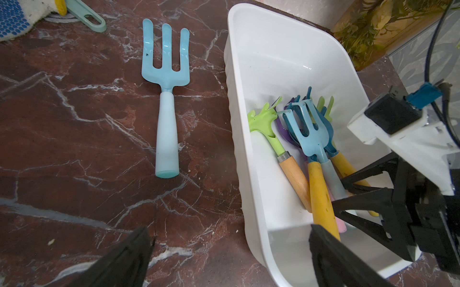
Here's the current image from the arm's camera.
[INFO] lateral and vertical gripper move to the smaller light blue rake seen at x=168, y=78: Left by 85 millimetres; up by 61 millimetres.
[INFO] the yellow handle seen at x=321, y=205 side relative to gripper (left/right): Right.
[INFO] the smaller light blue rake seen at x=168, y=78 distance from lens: 227 millimetres.
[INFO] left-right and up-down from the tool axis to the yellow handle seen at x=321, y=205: Right by 116 millimetres; down by 69 millimetres.
